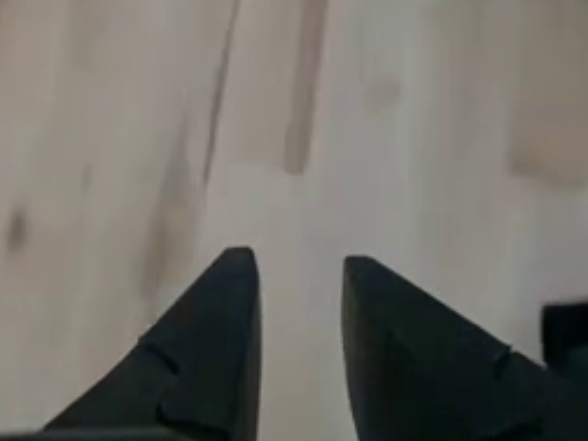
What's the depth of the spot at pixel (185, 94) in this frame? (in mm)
about 353 millimetres
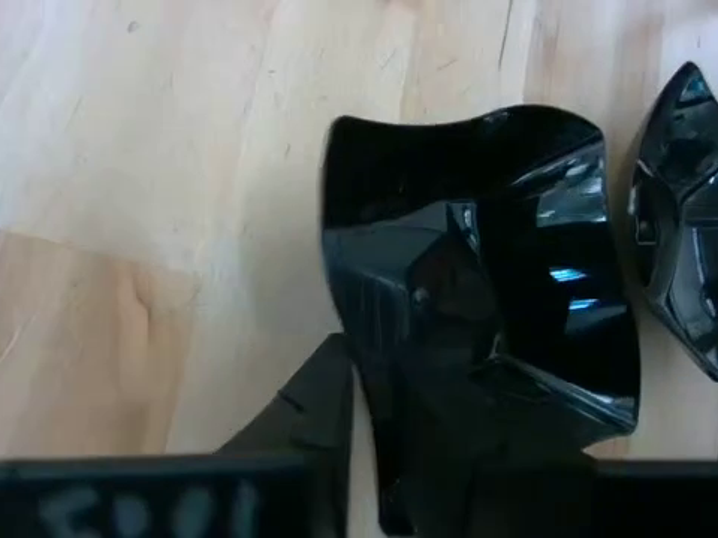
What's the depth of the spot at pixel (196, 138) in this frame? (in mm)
about 111 millimetres
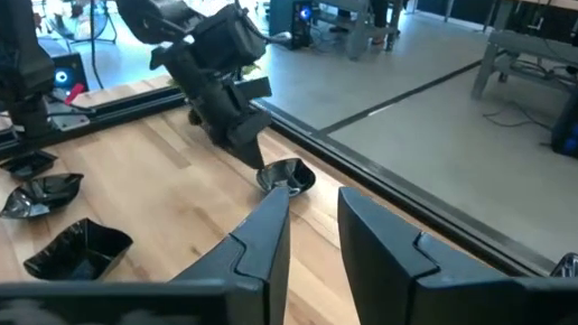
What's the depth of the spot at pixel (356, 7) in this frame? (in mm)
about 3400 millimetres
